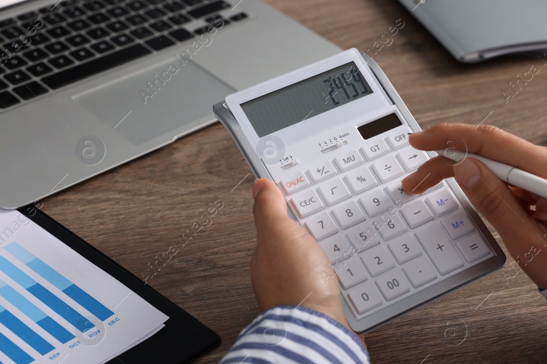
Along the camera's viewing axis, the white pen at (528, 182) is 438 millimeters out.
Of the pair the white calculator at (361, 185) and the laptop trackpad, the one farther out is the laptop trackpad.
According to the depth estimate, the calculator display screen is 488 millimeters from the camera.
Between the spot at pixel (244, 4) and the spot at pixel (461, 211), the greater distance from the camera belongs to the spot at pixel (244, 4).
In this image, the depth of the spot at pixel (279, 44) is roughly 626 millimeters.
